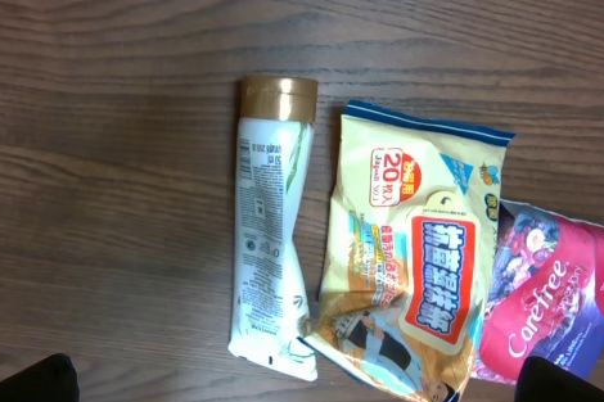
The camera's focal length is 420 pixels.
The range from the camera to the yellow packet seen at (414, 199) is 277 mm.
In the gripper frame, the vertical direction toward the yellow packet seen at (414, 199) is down.
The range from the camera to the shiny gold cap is 245 mm.
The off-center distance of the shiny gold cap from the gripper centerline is 6 mm left.
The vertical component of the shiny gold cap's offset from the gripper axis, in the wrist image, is 36 mm up.
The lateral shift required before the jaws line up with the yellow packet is 83 mm right.
